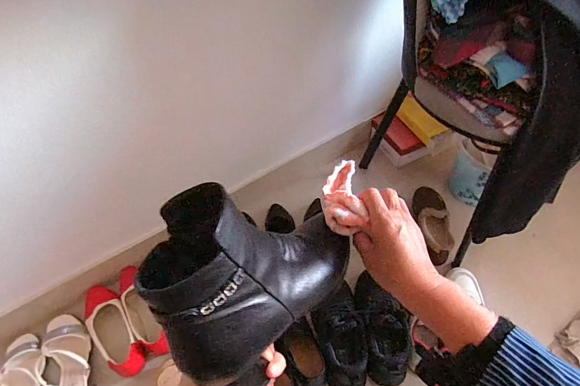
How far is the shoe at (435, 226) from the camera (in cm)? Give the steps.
Edge pixels: (415, 189), (446, 262)
True span parallel to the image plane ≈ 22.1 cm
Span in the image = √((446 - 415)² + (262 - 189)²) = 79 px
Focal length ≈ 350 px
Distance = focal length · true span / span in the image = 350 · 22.1 / 79 = 97.9 cm
